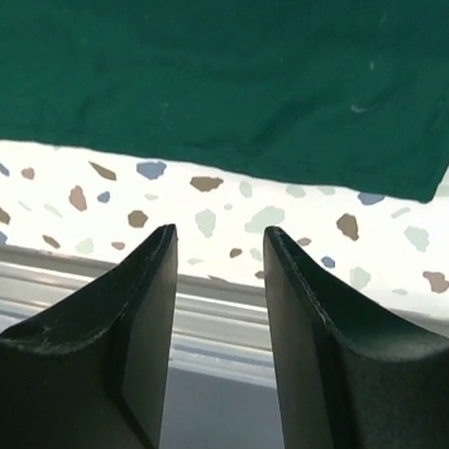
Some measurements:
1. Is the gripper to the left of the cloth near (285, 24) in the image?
yep
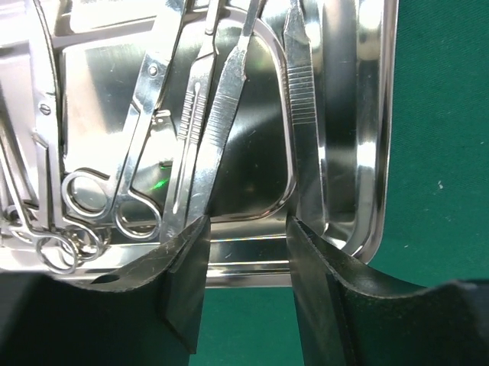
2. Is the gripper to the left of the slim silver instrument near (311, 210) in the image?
yep
